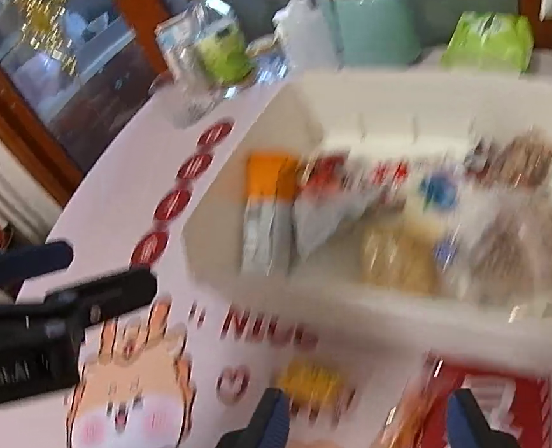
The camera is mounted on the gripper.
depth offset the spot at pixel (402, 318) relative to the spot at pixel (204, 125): -396 mm
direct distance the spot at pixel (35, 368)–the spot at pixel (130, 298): 58 mm
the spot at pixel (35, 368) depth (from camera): 101 mm
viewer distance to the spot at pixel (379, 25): 459 mm
